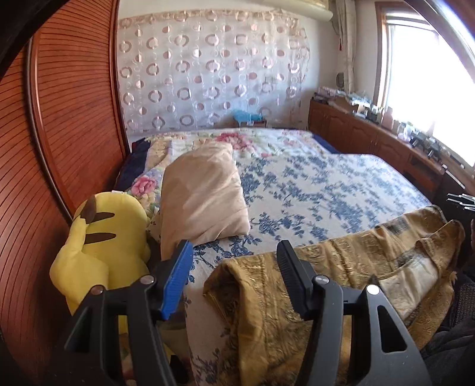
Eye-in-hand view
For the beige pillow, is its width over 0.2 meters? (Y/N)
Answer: N.
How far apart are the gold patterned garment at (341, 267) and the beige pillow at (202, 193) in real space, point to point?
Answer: ~0.228 meters.
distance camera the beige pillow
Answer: ~0.282 meters.
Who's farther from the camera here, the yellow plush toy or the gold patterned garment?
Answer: The yellow plush toy.
